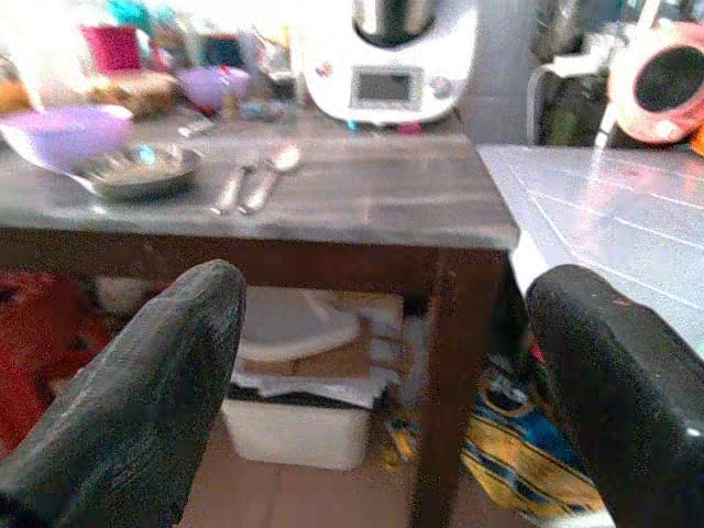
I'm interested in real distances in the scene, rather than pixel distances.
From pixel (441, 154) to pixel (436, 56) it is twenty-three centimetres.
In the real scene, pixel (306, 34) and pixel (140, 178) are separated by forty-three centimetres, point to point.
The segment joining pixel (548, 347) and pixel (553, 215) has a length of thirty-nine centimetres.
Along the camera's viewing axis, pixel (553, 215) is forty-four centimetres out.
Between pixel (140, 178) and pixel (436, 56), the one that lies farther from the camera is pixel (436, 56).
